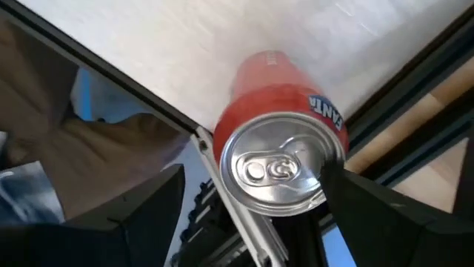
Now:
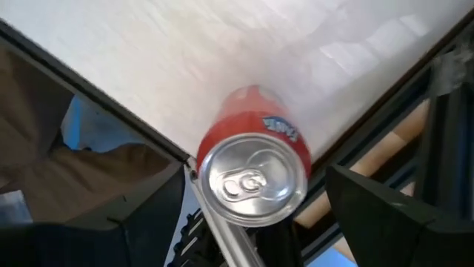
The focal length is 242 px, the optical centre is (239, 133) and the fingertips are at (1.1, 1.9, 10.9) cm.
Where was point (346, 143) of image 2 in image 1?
[374, 109]
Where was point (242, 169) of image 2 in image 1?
[271, 152]
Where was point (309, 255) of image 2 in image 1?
[327, 225]
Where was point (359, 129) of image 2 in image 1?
[390, 92]
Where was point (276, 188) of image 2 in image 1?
[309, 176]
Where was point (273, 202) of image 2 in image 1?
[303, 191]
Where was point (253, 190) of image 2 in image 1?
[281, 177]
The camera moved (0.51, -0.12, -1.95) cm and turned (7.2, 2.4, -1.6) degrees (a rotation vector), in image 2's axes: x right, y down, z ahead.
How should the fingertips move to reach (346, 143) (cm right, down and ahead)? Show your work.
Match in image 1: (374, 109)
Lens distortion: small
Without the rotation = (374, 109) rotated by (-7.2, -2.4, 1.6) degrees = (361, 143)
Disparity in x = 361 − 346 = 15 px
Pixels from centre = 361 − 239 = 122 px
Depth = (focal length × move right − pixels from centre × move ahead) / disparity = (242 × 0.51 − 122 × (-1.95)) / 15 = (123.42 − (-237.9)) / 15 = 361.32 / 15 = 24.1 cm
Right of the camera = (x − centre x) × depth / focal length = (346 − 239) × 24.1 / 242 = 10.7 cm
Down from the camera = (y − centre y) × depth / focal length = (143 − 133) × 24.1 / 242 = 1.0 cm
From the fingertips = (right, down, depth) − fingertips = (10.7, 1.0, 24.1) − (1.1, 1.9, 10.9) = (9.6, -0.9, 13.2) cm
Would the fingertips close on that exact spot? no
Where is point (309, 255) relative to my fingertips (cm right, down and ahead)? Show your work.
Match in image 1: (327, 225)
Lens distortion: small
Without the rotation = (327, 225) rotated by (-7.2, -2.4, 1.6) degrees = (317, 263)
Disparity in x = 317 − 309 = 8 px, too small to triangulate
Estimated depth ≈ 27.8 cm
Right of the camera ≈ 8.2 cm
Down from the camera ≈ 14.2 cm
From the fingertips = (right, down, depth) − fingertips = (8.2, 14.2, 27.8) − (1.1, 1.9, 10.9) = (7.1, 12.3, 16.9) cm
Would the fingertips close on that exact spot? no
